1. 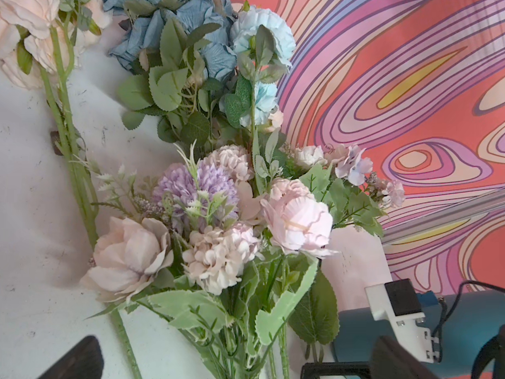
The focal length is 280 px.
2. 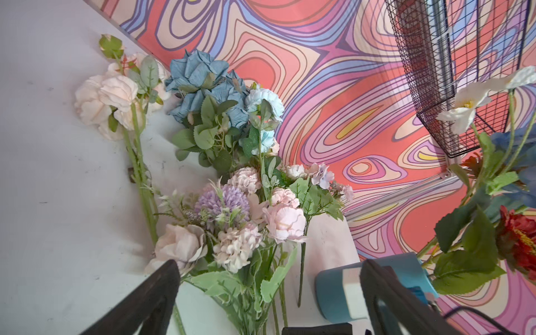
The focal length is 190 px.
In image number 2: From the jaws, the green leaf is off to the right as seen in the photo.
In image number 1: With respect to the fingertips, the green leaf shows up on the left side of the frame.
